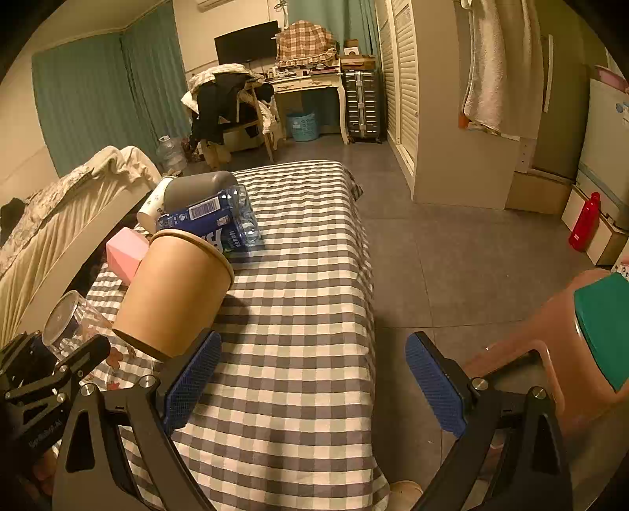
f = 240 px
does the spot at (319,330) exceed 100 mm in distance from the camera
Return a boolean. true
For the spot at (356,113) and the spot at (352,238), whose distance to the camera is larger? spot at (356,113)
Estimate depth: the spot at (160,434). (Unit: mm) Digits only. 43
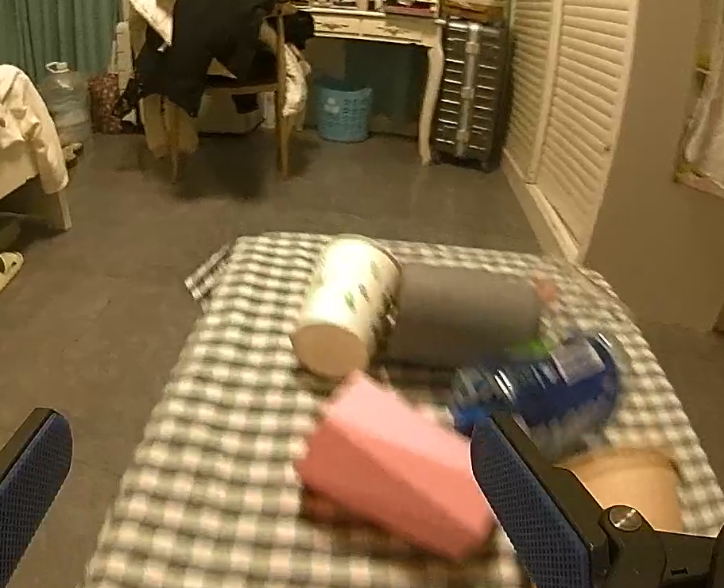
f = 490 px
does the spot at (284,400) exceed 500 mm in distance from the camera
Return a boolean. false
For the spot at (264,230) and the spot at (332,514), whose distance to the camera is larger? spot at (264,230)
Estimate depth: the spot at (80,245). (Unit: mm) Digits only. 1387
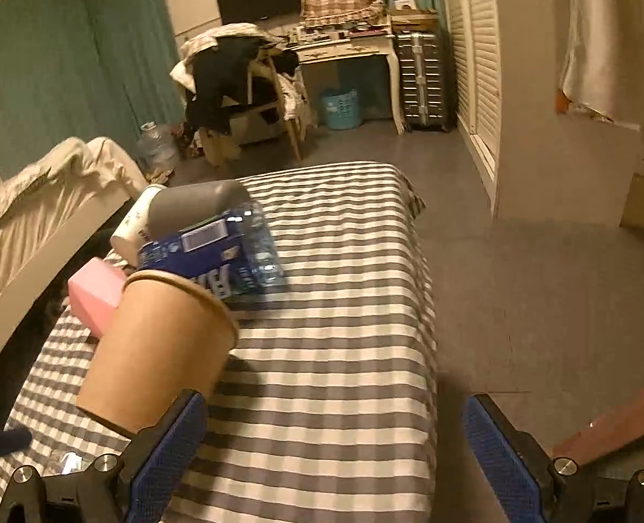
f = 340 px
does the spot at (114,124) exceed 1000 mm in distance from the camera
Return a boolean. true
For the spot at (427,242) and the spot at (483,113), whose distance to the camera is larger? spot at (483,113)
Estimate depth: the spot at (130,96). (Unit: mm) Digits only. 2852
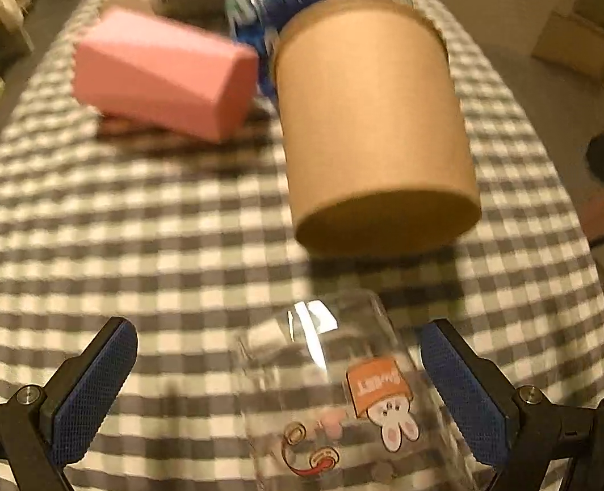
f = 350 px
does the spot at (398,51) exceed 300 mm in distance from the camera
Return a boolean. false
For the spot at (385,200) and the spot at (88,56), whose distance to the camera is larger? spot at (88,56)
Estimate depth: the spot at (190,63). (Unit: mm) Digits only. 143
